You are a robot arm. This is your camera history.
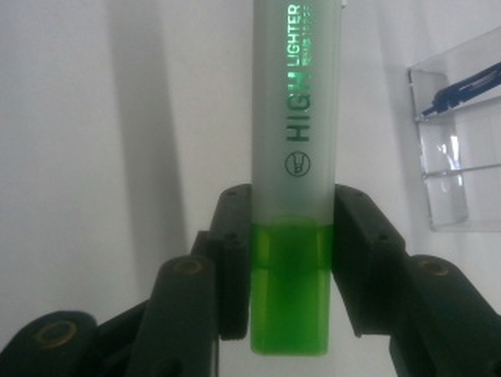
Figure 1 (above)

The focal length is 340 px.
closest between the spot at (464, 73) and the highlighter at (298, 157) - the highlighter at (298, 157)
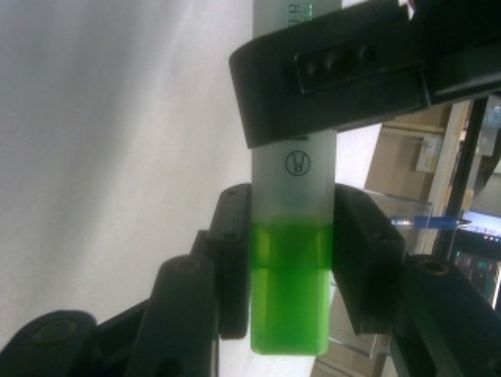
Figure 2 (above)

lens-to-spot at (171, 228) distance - 17cm
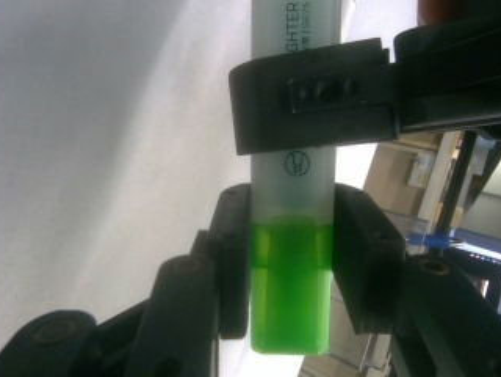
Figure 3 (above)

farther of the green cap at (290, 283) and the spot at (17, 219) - the spot at (17, 219)
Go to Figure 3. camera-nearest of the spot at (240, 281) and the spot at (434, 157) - the spot at (240, 281)
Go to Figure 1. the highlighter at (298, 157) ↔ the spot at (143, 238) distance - 9cm
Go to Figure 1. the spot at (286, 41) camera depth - 7cm
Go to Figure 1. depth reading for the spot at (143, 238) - 14cm
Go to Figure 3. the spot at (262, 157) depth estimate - 8cm
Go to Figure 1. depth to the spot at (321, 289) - 8cm
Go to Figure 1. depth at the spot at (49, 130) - 13cm
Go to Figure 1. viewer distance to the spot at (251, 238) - 8cm
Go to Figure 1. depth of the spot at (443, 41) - 29cm
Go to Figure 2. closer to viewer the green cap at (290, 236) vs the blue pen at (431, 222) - the green cap
